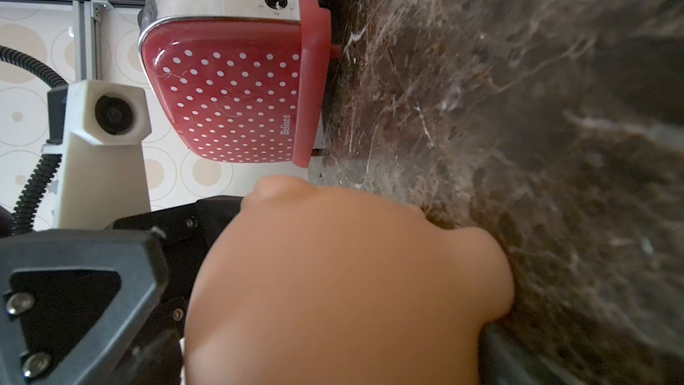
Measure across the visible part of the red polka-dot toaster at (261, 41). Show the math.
Physical size ≈ 17.3 cm
Opposite edges: (139, 45), (330, 39)
Size in pixels = √((330 - 139)² + (45 - 39)²) = 191 px
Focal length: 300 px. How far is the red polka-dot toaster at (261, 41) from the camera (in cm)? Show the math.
Distance from the camera = focal length × physical size / size in pixels = 300 × 17.3 / 191 = 27.2 cm
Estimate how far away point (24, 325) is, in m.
0.111
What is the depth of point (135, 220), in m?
0.164
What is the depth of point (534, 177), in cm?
8.6
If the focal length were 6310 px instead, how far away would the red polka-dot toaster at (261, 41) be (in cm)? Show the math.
Distance from the camera = focal length × physical size / size in pixels = 6310 × 17.3 / 191 = 571.5 cm
